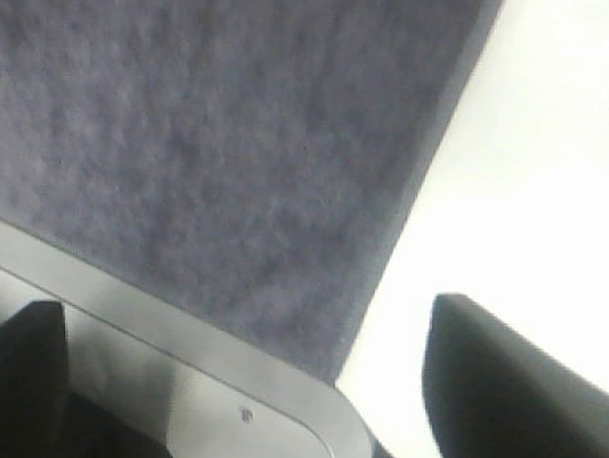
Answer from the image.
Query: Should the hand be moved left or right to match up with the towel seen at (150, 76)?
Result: Left
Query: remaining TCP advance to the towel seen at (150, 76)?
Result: ~0.158 metres
